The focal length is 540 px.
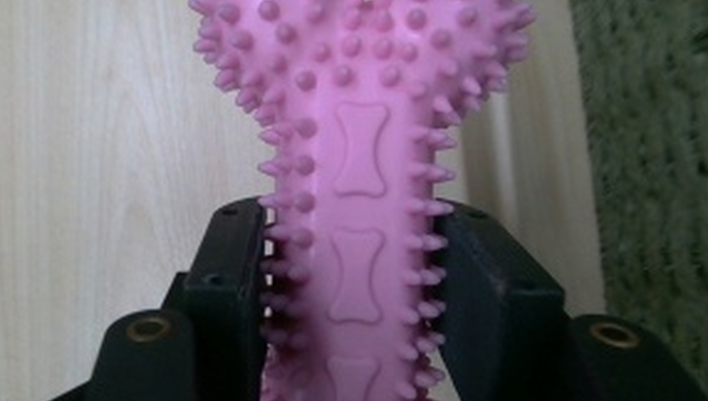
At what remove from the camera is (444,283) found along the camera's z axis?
0.290ft

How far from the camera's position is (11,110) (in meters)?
0.204

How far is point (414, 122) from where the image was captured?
82 mm

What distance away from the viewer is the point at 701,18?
14.4 centimetres

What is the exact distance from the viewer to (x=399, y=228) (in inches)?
3.24

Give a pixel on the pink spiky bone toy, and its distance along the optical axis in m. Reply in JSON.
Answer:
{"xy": [352, 226], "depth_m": 0.082}

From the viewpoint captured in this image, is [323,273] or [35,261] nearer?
[323,273]

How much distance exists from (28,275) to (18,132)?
5.8 centimetres

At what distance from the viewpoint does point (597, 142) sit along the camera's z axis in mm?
194

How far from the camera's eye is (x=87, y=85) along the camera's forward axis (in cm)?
20.5

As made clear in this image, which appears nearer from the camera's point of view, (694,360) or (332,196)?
(332,196)

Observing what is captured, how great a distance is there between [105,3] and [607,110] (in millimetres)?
192

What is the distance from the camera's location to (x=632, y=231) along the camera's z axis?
178 mm

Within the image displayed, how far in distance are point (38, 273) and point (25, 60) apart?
0.087m

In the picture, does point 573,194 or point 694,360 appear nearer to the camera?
point 694,360

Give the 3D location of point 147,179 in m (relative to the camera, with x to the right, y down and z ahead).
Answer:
(-0.080, -0.008, 0.202)

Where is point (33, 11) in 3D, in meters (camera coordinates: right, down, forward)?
(-0.133, -0.079, 0.208)

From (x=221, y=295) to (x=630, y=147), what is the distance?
0.152 meters
